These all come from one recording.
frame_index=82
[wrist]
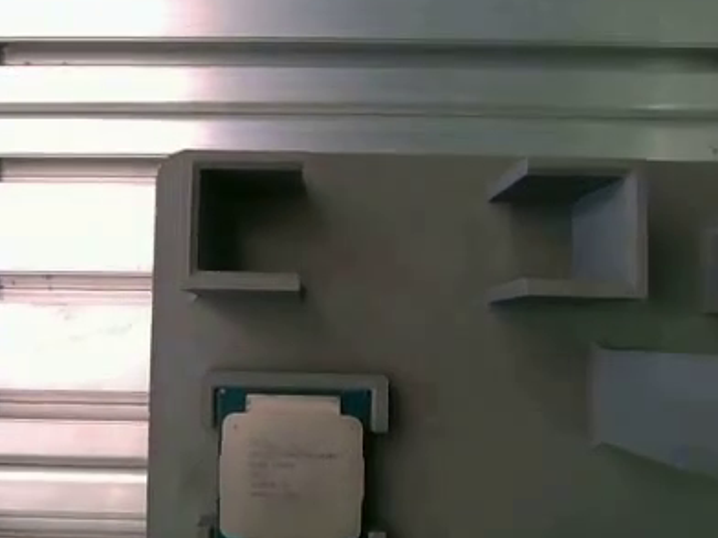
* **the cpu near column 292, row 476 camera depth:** 8.5 inches.
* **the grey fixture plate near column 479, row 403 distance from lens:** 9.3 inches.
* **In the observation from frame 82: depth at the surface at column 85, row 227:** 9.3 inches.
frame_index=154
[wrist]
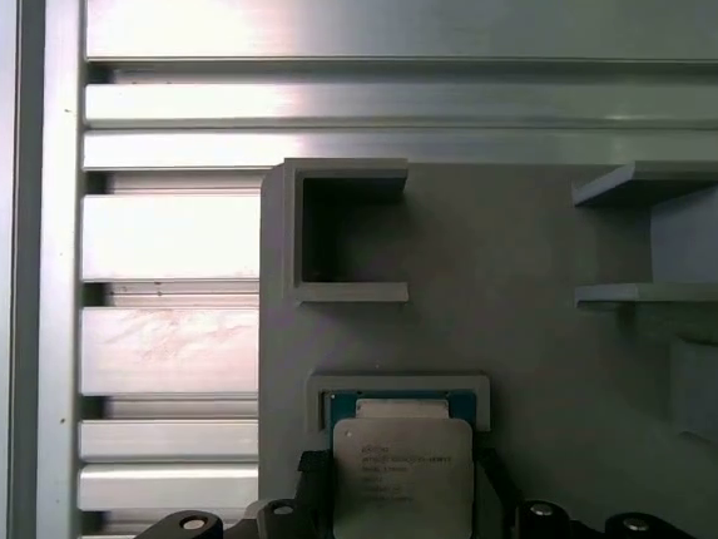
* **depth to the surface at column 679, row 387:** 6.4 inches.
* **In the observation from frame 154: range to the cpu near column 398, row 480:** 5.7 inches.
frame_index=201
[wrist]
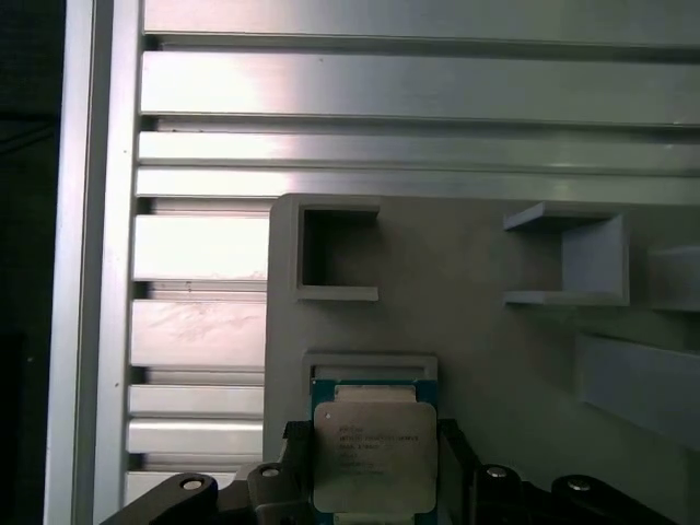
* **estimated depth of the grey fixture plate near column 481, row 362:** 7.7 inches.
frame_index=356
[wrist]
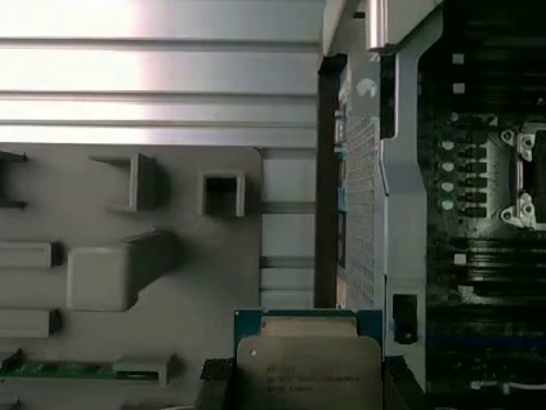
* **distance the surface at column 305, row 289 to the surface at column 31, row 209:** 8.1 inches.
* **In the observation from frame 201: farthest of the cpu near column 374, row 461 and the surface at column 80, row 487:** The surface at column 80, row 487.
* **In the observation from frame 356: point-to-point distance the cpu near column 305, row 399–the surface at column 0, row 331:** 11.3 inches.
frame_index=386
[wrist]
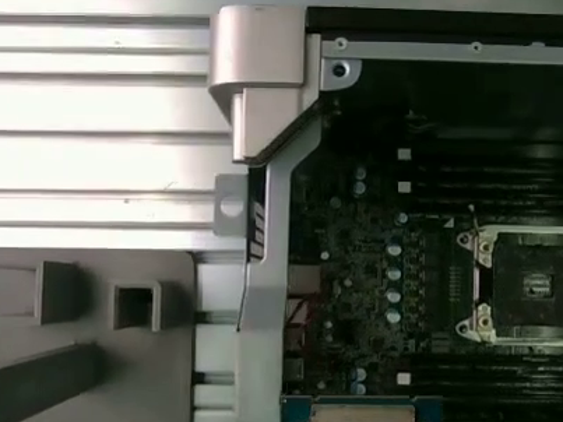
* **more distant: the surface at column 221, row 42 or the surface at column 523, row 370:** The surface at column 523, row 370.
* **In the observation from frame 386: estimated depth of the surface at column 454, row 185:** 13.5 inches.
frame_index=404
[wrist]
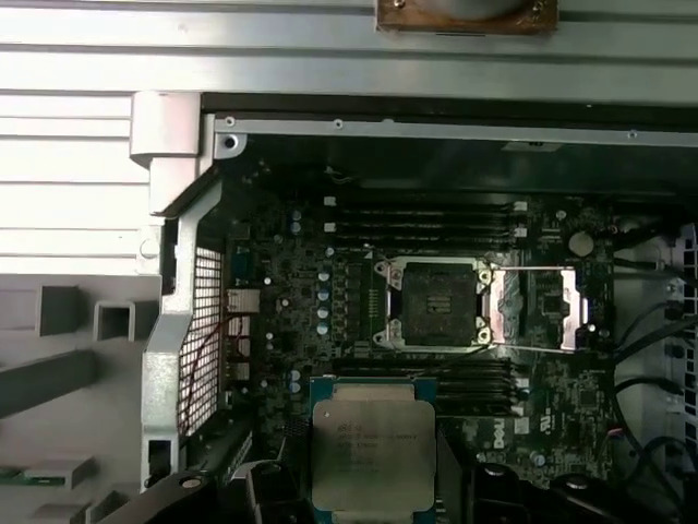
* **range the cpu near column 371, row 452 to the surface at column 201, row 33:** 14.8 inches.
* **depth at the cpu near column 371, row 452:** 5.9 inches.
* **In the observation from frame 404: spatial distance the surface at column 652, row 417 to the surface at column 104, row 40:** 22.3 inches.
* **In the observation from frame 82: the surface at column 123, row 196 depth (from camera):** 9.4 inches.
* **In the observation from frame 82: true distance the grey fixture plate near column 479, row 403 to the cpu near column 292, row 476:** 2.6 inches.
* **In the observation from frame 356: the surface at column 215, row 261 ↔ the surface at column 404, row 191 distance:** 7.7 inches.
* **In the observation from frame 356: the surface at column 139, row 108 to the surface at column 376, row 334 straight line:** 10.9 inches.
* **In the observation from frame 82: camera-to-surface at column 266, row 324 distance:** 9.2 inches.
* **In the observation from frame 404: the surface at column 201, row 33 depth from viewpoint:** 14.7 inches.
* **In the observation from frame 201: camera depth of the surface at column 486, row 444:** 7.7 inches.
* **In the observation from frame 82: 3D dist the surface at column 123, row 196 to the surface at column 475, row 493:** 5.9 inches.
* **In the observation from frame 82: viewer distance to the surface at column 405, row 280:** 9.4 inches.
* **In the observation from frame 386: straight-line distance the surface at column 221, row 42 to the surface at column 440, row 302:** 8.3 inches.
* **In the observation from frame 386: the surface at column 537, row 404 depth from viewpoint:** 12.8 inches.
